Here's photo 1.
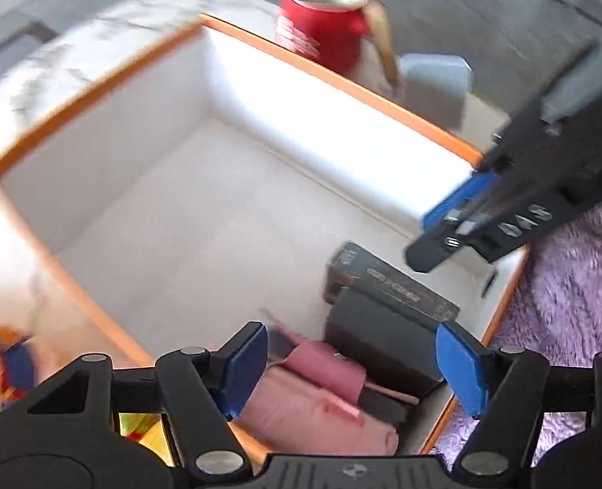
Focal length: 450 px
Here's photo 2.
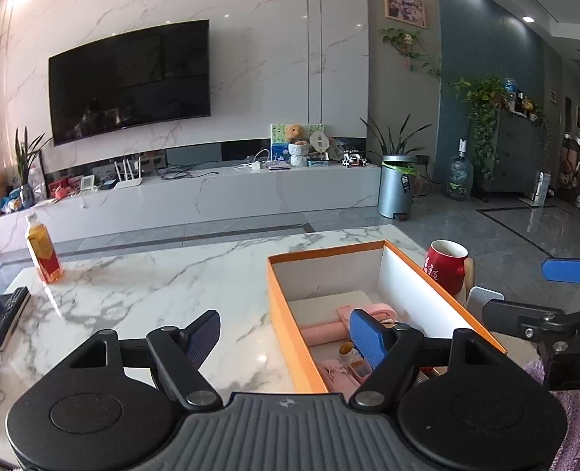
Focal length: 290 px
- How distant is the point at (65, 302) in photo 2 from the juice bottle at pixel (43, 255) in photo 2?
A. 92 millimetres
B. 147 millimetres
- B
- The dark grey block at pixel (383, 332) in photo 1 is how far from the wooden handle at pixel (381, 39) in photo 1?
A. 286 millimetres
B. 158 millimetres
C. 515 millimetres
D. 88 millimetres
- A
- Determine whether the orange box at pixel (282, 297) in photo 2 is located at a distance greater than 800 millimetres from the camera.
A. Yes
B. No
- B
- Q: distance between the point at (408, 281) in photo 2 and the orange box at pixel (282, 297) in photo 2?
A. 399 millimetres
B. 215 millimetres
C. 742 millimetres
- B
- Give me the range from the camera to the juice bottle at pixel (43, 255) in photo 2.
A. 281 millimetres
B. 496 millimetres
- B
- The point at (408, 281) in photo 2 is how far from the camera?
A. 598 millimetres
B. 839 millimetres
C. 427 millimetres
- C
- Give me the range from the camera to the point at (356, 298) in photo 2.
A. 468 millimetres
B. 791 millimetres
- A
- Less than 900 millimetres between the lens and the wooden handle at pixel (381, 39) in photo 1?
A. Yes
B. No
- A
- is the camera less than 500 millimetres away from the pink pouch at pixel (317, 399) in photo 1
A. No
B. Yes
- B
